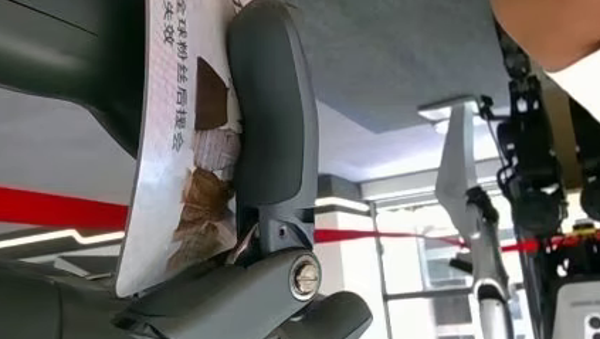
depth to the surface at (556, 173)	6.4 feet
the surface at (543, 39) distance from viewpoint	1.5 feet
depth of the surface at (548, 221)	6.4 feet
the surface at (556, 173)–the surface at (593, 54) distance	5.3 feet
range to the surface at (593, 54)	1.5 feet
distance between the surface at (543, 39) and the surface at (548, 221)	5.3 feet
